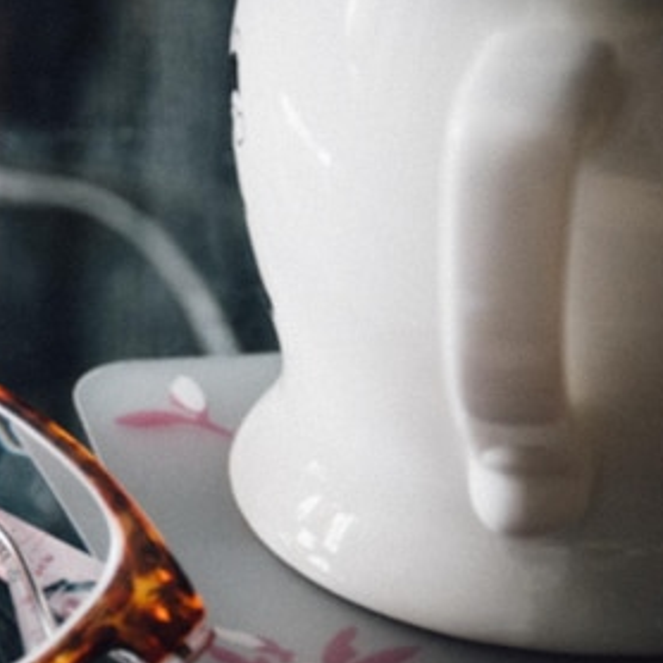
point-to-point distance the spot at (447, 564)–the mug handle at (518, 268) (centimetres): 6
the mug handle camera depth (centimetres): 44
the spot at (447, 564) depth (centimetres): 48
